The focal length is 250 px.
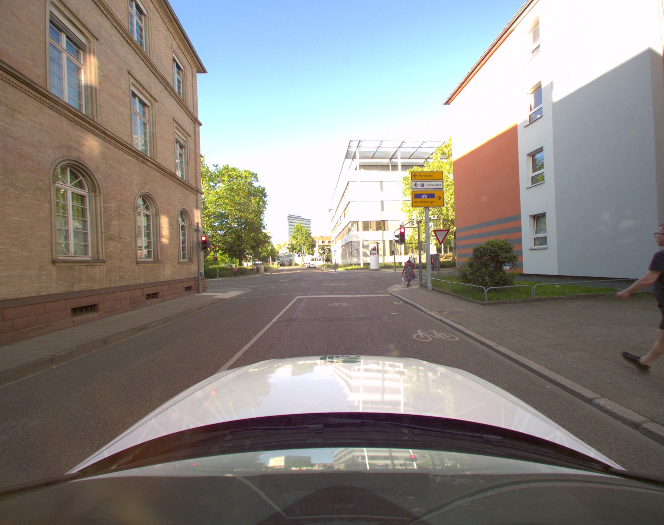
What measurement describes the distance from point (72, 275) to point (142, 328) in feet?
8.18

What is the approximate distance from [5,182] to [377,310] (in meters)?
9.41

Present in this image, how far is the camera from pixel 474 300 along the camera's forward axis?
8.08 m

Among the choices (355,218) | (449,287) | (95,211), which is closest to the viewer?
(95,211)

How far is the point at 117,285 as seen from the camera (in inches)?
330

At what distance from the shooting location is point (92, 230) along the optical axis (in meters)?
7.71

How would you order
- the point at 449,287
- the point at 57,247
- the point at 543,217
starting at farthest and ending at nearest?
the point at 543,217
the point at 449,287
the point at 57,247

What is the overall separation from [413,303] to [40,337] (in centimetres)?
1005

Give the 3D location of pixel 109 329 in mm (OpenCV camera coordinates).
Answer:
(-5883, 1737, 6445)

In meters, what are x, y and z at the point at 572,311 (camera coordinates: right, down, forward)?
(5.75, 1.22, 6.06)

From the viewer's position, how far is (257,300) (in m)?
11.2

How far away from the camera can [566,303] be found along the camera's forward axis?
274 inches

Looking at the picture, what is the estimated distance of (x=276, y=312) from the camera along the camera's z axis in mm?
7900

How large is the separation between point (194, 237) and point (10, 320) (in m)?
9.19

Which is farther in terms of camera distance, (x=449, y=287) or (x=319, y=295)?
(x=319, y=295)

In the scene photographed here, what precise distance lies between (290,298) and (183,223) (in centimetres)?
760

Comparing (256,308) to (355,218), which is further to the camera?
(355,218)

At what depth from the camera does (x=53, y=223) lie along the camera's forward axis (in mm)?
6363

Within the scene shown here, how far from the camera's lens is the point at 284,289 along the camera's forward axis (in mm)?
14830

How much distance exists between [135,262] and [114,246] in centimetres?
113

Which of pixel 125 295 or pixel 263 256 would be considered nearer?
pixel 125 295

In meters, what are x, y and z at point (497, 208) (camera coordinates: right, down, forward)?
(8.62, -2.76, 13.30)

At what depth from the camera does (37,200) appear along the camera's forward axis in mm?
6043
